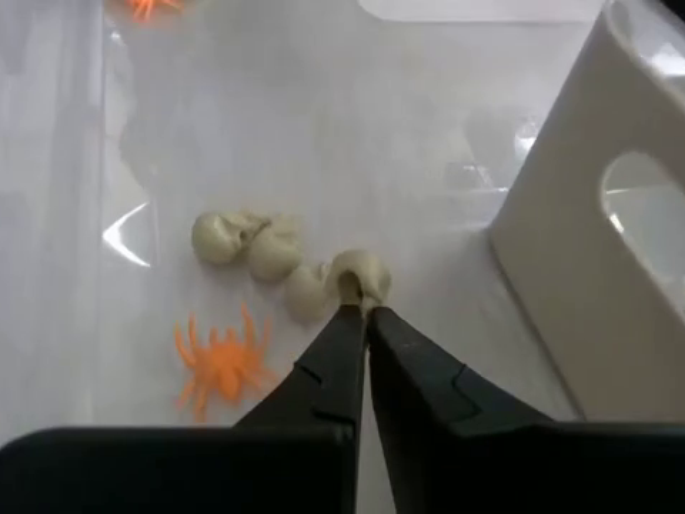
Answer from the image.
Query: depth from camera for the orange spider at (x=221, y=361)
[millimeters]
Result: Approximately 125 mm.
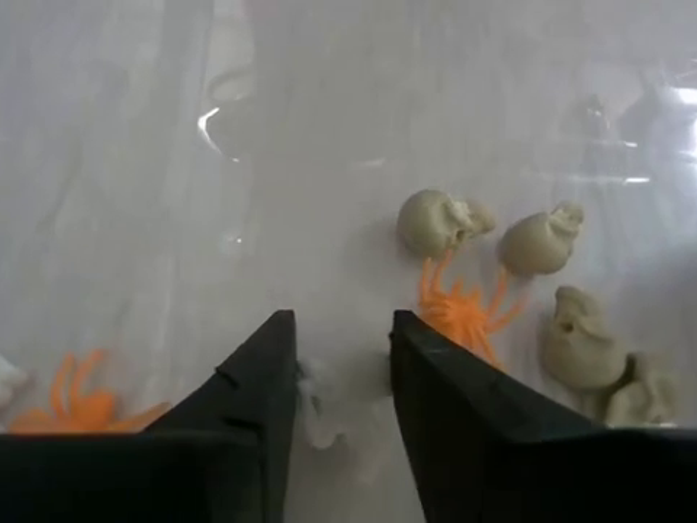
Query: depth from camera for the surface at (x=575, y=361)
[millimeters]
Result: Approximately 111 mm.
